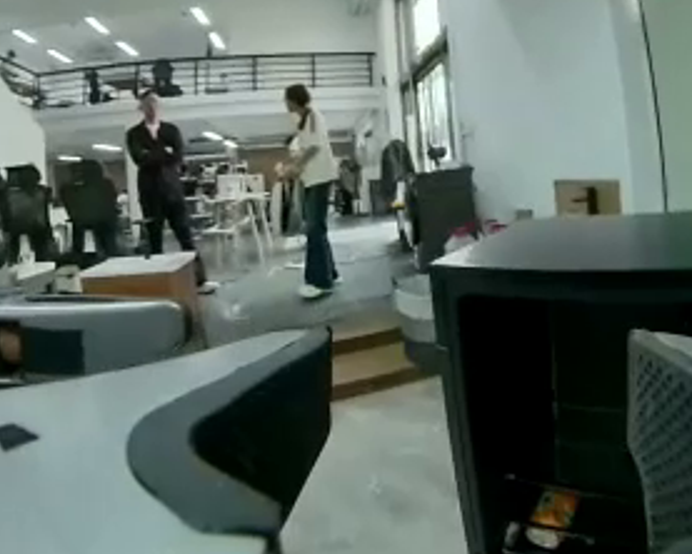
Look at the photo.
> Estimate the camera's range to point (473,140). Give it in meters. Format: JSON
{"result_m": 3.288}
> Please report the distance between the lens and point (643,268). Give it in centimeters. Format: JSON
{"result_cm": 28.6}
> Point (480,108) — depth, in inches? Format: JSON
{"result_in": 117.8}
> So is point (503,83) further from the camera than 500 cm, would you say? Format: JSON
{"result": false}
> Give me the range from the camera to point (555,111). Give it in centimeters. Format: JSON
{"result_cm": 193.4}
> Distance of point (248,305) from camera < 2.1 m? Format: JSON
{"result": false}
